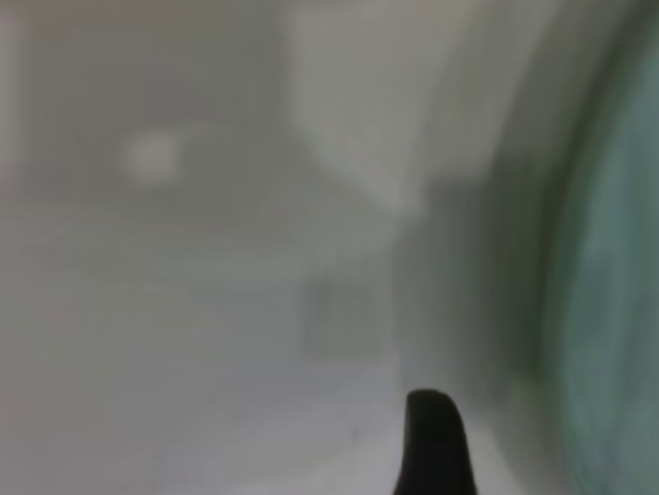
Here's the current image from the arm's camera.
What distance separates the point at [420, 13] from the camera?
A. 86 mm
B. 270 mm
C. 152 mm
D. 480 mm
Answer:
C. 152 mm
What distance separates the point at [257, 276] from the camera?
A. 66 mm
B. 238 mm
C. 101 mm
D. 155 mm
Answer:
D. 155 mm
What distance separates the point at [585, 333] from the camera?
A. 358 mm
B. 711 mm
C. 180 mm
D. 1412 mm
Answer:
C. 180 mm
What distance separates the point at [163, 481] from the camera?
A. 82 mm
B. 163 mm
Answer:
B. 163 mm
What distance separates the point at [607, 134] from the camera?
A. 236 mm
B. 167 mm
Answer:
B. 167 mm
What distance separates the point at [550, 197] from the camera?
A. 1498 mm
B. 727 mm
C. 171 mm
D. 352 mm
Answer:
C. 171 mm
